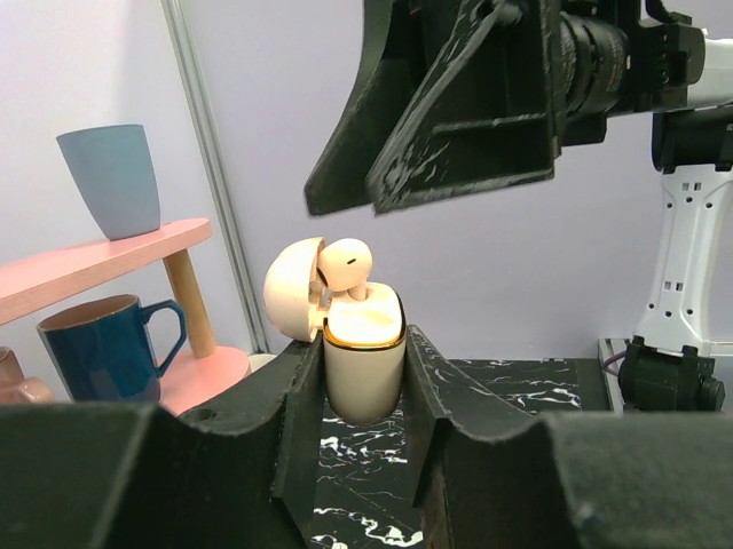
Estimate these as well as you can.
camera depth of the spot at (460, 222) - 32.1 in.
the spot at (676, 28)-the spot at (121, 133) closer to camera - The spot at (676, 28).
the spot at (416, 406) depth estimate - 3.8 in.
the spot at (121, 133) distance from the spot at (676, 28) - 17.5 in.
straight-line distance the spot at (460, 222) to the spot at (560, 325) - 10.4 in.
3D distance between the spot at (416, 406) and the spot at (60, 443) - 2.9 in.
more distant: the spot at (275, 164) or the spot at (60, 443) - The spot at (275, 164).
